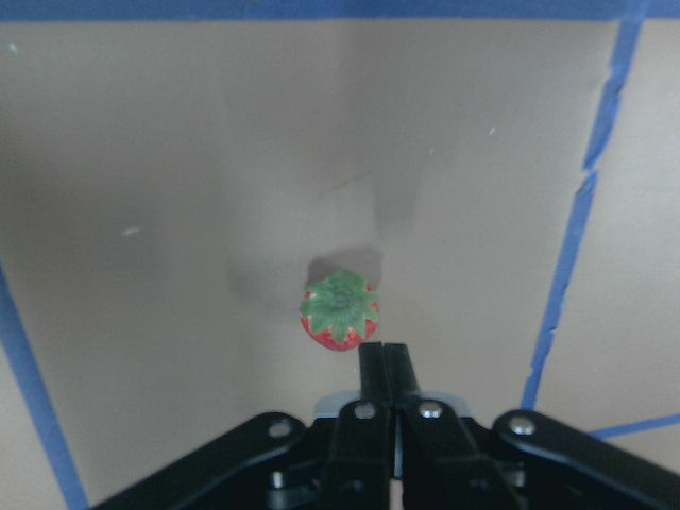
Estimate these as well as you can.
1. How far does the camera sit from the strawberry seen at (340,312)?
Around 20.3 cm.
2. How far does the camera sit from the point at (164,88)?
Around 16.2 cm.
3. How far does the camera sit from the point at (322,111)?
Around 17.7 cm.
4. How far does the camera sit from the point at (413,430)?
Around 10.7 cm.
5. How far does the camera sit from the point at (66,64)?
Around 15.3 cm.
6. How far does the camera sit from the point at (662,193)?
Around 23.0 cm.
